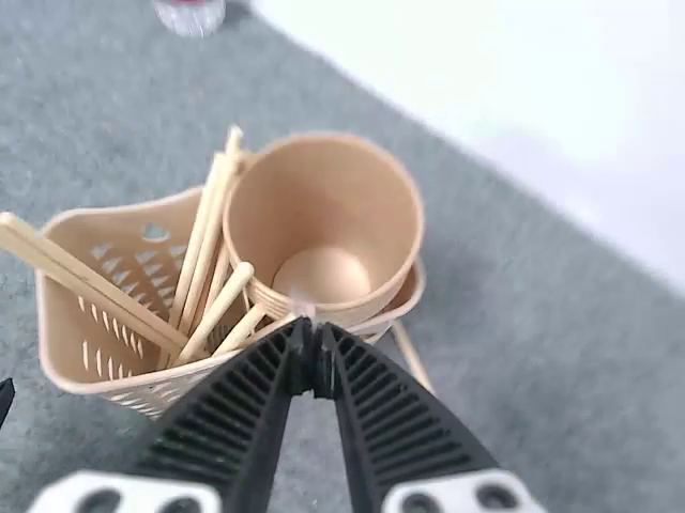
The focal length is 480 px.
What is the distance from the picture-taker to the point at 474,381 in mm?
354

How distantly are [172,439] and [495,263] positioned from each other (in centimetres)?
35.1

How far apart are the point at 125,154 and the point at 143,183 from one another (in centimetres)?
3.5

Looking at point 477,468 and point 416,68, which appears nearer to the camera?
point 477,468

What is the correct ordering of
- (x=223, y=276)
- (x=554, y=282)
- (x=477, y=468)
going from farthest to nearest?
(x=554, y=282)
(x=223, y=276)
(x=477, y=468)

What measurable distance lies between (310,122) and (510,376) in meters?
0.276

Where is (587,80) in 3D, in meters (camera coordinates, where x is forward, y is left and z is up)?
(0.352, -0.180, 0.124)

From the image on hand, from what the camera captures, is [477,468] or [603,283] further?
[603,283]

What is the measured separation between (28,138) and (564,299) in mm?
467

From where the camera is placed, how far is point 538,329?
37.7cm

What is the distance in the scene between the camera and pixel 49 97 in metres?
0.437

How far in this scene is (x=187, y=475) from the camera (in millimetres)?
80

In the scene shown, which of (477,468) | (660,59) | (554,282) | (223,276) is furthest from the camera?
(554,282)

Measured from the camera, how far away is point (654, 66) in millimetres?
320

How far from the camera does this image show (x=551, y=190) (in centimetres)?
42.4

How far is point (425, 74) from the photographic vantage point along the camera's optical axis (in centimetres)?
42.6

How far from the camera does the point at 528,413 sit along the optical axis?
0.348 meters

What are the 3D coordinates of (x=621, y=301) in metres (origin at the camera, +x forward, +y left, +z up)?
(0.396, -0.230, -0.041)

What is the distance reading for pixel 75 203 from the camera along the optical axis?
0.390 m

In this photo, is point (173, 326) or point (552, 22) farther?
point (552, 22)

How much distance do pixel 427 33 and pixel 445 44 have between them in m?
0.018

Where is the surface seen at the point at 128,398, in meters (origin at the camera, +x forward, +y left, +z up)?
(0.207, 0.088, -0.062)

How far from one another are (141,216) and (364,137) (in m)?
0.272
